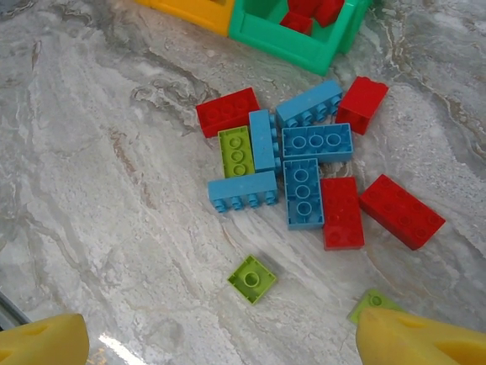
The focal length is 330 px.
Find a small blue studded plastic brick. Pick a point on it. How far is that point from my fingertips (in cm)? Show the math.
Where the fingertips would meet: pixel (221, 326), depth ~ 9.3 cm
Small blue studded plastic brick: pixel (328, 143), depth ~ 30.9 cm
Forward = object depth - fingertip depth = 30.9 - 9.3 = 21.6 cm
Right of the fingertips ~ 10.3 cm
Down from the fingertips ~ -9.1 cm
Distance = sqrt(forward**2 + right**2 + down**2) = sqrt(21.6**2 + 10.3**2 + (-9.1)**2) = 25.6 cm
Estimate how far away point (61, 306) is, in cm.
33.6
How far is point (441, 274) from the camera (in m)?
0.275
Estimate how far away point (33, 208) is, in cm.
38.2
